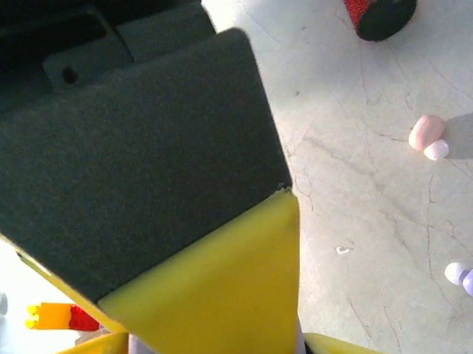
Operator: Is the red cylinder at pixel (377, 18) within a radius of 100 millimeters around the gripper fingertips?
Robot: no
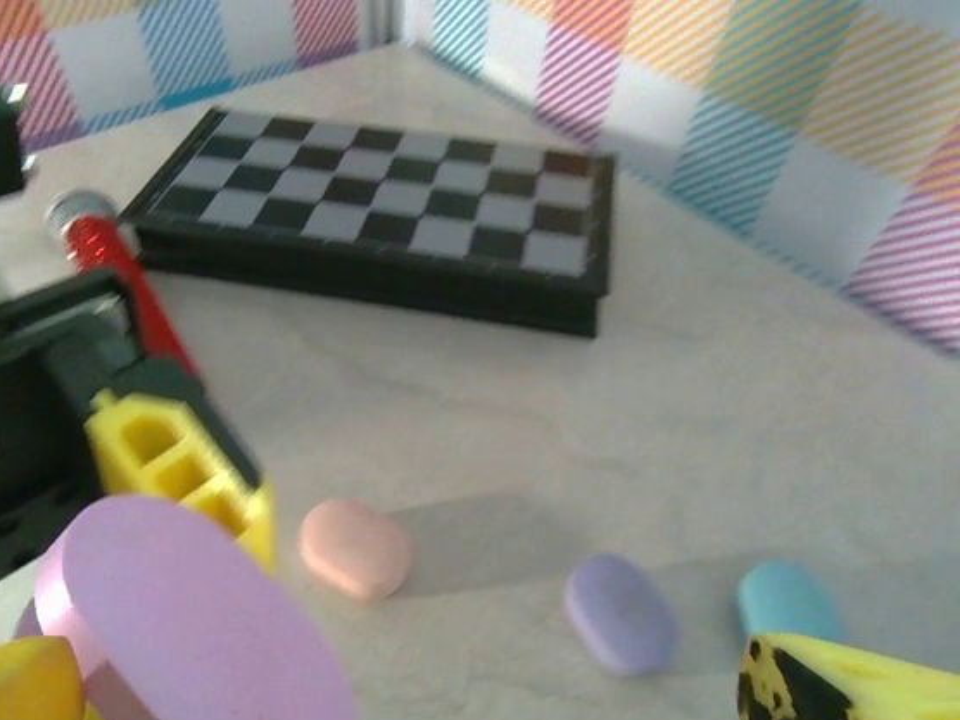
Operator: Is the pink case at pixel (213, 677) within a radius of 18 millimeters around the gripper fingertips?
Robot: no
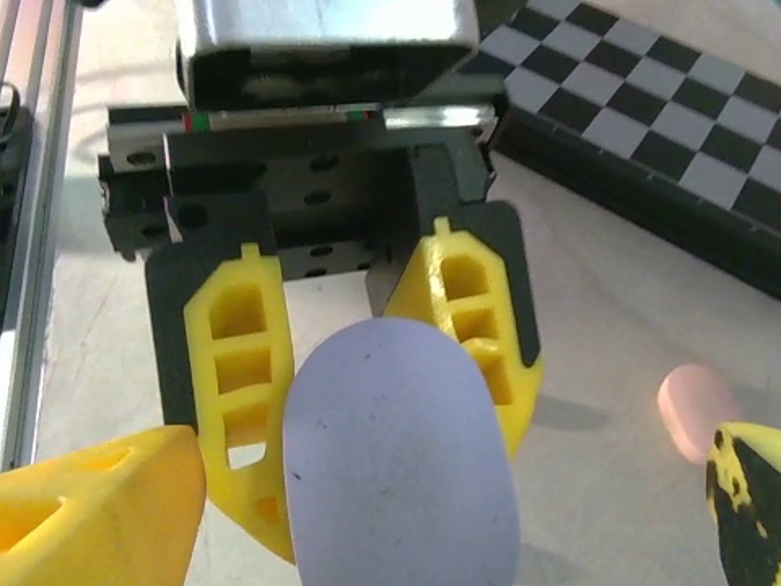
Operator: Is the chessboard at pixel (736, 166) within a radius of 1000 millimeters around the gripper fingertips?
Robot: yes
